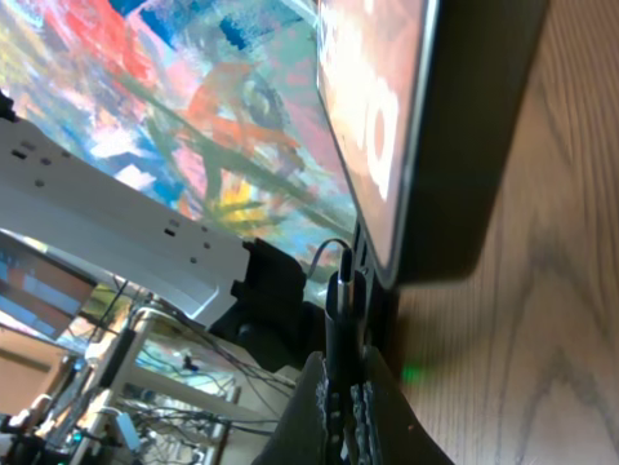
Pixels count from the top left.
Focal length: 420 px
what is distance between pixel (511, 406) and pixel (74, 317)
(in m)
About 2.01 meters apart.
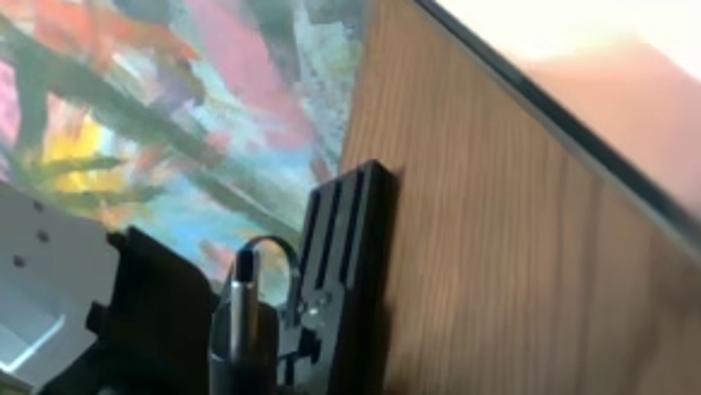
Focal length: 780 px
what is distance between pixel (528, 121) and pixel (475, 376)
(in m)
About 0.16 meters apart.
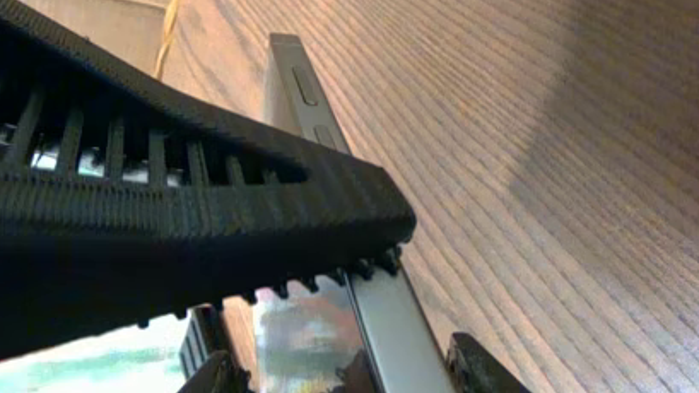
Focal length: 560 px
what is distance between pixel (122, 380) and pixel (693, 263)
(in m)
About 1.07 meters apart.
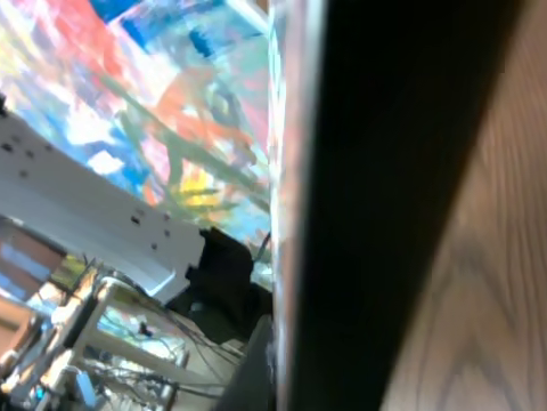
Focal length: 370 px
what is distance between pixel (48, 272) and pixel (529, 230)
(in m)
About 1.82 meters apart.
